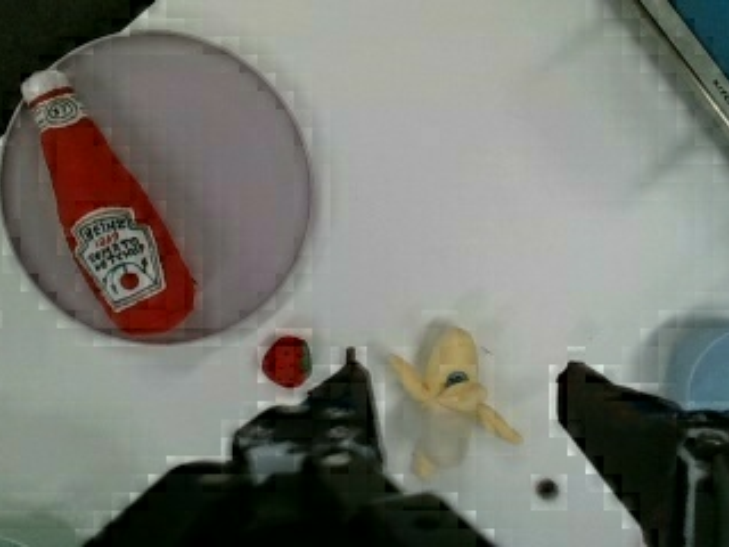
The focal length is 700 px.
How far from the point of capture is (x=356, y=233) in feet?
1.89

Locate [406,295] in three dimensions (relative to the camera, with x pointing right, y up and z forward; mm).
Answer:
(35, -18, 579)

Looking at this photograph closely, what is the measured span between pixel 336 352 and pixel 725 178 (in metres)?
0.35

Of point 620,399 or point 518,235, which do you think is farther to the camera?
point 518,235

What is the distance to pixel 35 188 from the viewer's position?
0.54 meters

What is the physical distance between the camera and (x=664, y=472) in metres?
0.13

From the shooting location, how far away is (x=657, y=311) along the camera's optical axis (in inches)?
23.57

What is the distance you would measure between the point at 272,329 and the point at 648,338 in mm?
312

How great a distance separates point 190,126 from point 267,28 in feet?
0.34

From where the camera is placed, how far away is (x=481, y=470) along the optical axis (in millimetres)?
586

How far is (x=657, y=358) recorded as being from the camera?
0.60m

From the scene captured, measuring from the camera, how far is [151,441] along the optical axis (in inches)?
22.18

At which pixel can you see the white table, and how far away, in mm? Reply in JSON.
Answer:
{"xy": [520, 169], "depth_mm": 590}

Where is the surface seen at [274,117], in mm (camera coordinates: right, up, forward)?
(-74, 128, 574)

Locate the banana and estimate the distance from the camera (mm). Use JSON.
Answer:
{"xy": [447, 388], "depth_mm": 572}

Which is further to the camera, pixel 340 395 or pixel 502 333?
pixel 502 333

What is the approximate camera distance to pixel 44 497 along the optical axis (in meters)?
0.56

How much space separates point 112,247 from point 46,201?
85 millimetres
